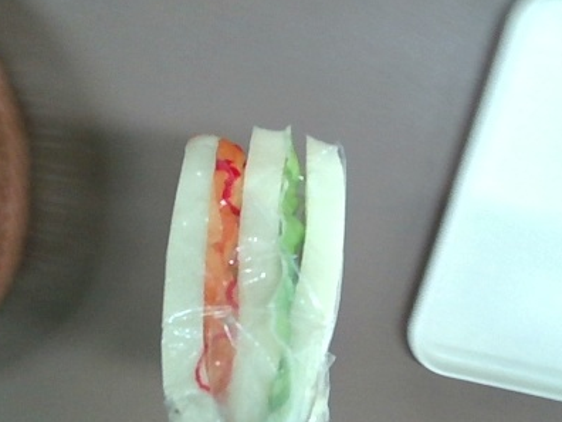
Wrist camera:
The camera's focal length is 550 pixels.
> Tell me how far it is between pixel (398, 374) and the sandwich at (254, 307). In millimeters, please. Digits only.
290
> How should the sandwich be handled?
Grip it gently so the soft bread and filling aren't squashed.
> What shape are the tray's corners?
Rounded
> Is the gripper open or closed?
Can't tell, no gripper is visible
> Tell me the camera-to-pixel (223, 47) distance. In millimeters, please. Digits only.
340
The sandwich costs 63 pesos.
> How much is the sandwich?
The sandwich costs 63 pesos.
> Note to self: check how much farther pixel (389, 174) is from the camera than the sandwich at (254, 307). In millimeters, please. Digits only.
228
